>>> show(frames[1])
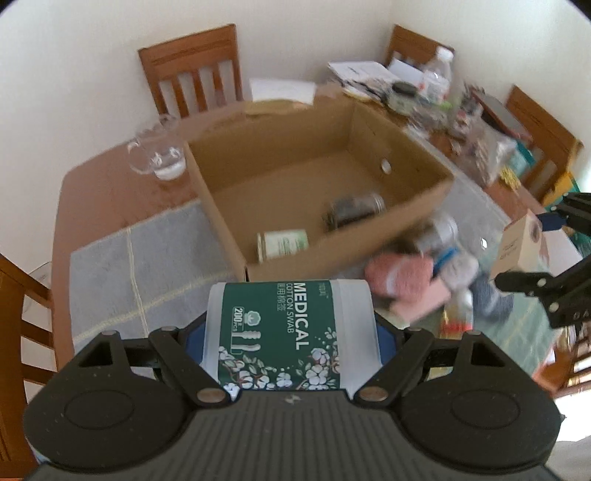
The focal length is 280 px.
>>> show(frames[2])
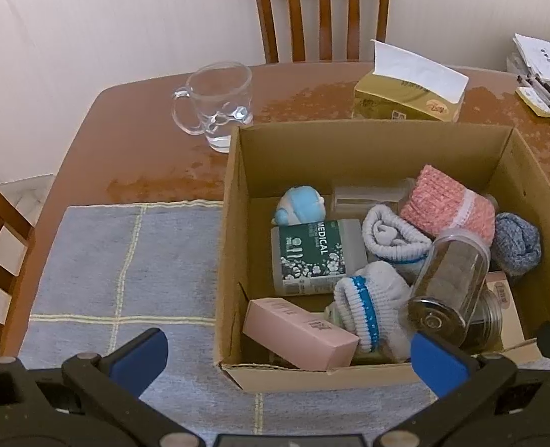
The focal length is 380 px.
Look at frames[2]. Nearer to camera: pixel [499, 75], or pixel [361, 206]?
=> pixel [361, 206]
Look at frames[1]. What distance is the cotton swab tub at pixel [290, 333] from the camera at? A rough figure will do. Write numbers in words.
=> one hundred eight millimetres
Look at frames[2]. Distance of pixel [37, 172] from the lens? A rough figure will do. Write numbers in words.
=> one thousand four hundred twenty-two millimetres
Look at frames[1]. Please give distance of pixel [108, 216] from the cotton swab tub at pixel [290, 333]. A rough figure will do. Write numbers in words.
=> four hundred twenty millimetres
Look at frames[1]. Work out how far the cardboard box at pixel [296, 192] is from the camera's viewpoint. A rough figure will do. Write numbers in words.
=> four hundred six millimetres
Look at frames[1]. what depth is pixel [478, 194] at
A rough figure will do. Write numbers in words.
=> four hundred twenty-nine millimetres
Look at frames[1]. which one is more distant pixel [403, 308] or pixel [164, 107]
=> pixel [164, 107]
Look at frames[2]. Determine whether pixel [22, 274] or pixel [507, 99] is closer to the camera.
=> pixel [22, 274]
